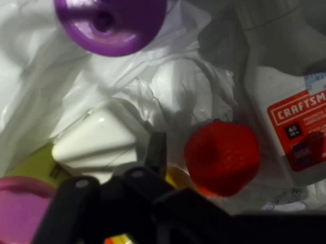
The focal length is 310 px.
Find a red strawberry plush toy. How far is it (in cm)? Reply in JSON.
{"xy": [222, 159], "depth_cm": 17.0}
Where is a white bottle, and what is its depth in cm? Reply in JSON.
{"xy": [300, 47], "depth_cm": 15.9}
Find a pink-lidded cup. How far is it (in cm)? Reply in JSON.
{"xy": [11, 214], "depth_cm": 15.6}
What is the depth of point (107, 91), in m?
0.179
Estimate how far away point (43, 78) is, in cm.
18.3
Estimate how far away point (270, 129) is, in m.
0.170
